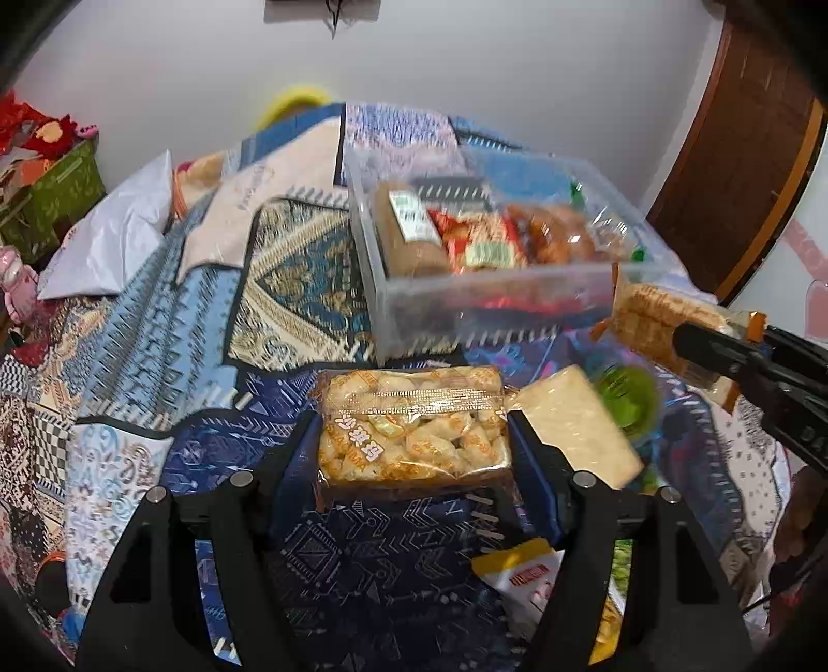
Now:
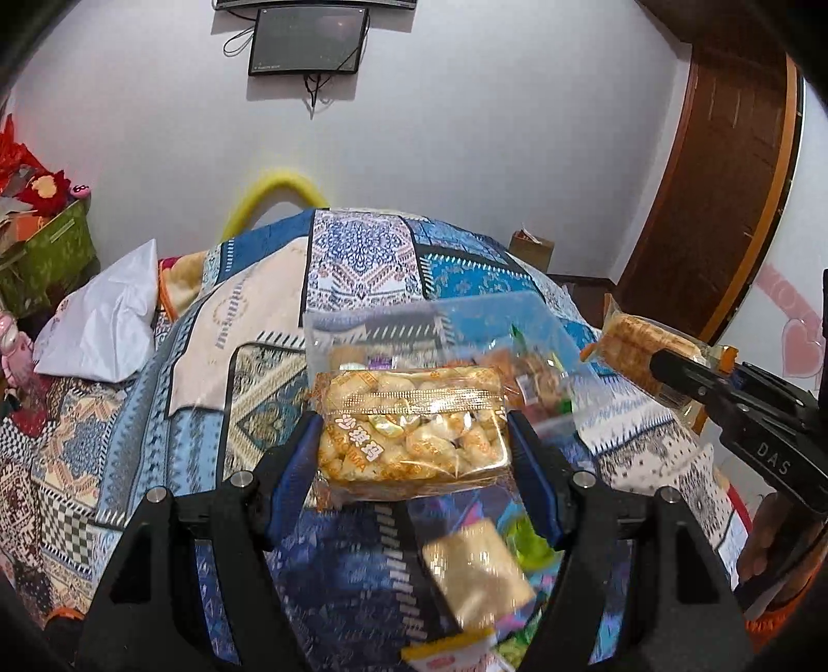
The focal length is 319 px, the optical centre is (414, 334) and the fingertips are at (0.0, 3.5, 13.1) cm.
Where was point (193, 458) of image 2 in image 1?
[200, 320]
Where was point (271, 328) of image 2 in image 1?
[303, 183]
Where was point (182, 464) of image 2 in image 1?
[186, 330]
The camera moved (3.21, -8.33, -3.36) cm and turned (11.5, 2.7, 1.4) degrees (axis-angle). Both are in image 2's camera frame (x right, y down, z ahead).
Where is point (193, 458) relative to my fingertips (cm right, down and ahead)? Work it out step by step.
Same point in image 1: (200, 320)
Lens distortion: too large to triangulate
Depth: about 22.8 cm
Right of the camera: about -20.7 cm
Down from the camera: about 11.6 cm
From the fingertips = (right, down, depth) - fingertips = (-20.7, 11.6, 22.8) - (0.0, 3.5, 13.1) = (-20.7, 8.1, 9.7) cm
Would the fingertips close on that exact spot? no
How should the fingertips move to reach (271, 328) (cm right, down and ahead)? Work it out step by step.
Same point in image 1: (303, 183)
Lens distortion: too large to triangulate
Depth: about 33.9 cm
Right of the camera: about -16.3 cm
Down from the camera: about -0.6 cm
From the fingertips = (right, down, depth) - fingertips = (-16.3, -0.6, 33.9) - (0.0, 3.5, 13.1) = (-16.3, -4.1, 20.8) cm
Would the fingertips close on that exact spot? no
